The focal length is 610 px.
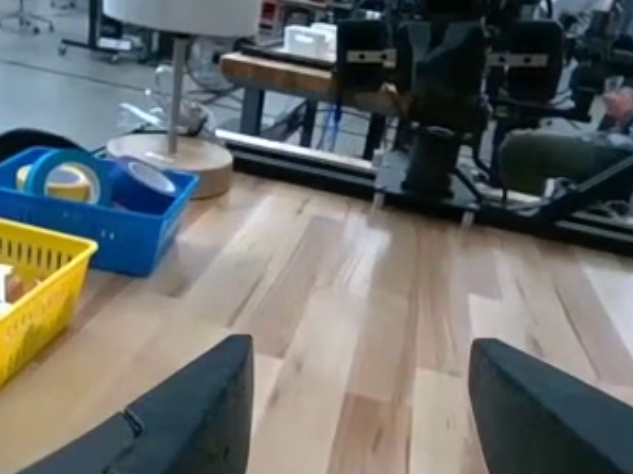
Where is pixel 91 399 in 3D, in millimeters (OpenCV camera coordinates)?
(-128, 93, 342)

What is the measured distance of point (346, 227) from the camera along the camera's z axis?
66.0 cm

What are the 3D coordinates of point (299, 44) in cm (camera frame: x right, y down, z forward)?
(-5.2, -58.0, 188.4)

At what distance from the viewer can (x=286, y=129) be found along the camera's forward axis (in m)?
2.169

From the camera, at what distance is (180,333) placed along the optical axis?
41.9 cm

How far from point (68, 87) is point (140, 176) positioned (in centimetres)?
404.0

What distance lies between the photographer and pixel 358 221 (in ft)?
2.225

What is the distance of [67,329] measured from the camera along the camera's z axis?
0.399 m

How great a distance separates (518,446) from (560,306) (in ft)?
1.697

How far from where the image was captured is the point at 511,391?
0.087 meters

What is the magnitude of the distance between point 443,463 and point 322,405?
7.9cm

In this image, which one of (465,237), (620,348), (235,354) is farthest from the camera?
(465,237)

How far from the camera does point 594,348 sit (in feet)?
1.637

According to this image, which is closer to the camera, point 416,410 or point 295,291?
point 416,410

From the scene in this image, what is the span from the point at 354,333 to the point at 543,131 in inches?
82.50

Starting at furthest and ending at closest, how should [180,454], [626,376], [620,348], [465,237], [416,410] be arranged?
[465,237]
[620,348]
[626,376]
[416,410]
[180,454]

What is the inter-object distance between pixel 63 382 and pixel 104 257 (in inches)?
5.55

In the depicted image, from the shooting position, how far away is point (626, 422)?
2.83 inches

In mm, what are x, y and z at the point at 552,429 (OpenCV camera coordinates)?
(30, 24, 76)

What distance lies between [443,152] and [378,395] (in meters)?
0.406

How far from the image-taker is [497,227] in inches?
29.17

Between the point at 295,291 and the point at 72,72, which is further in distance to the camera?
the point at 72,72

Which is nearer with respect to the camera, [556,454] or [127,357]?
[556,454]
